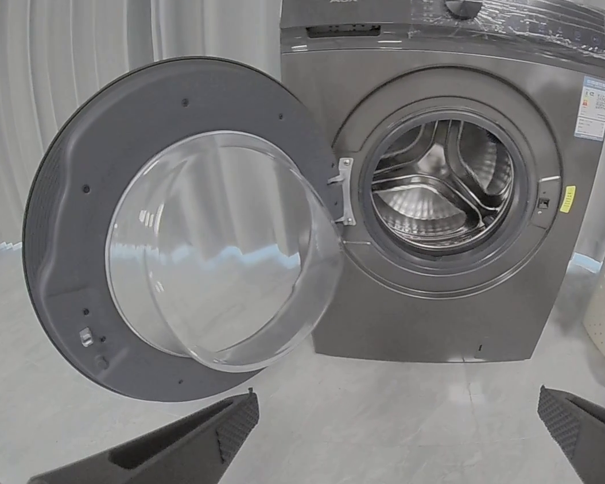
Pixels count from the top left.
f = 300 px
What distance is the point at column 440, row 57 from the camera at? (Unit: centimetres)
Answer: 38.9 centimetres
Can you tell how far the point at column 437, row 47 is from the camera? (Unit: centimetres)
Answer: 38.3 centimetres
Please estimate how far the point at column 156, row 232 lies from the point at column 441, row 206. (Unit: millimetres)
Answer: 732 millimetres
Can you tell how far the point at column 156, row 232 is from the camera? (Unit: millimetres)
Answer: 305 millimetres
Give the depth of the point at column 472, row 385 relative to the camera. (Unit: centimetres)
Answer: 61.6 centimetres
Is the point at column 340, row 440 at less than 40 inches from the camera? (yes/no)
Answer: yes
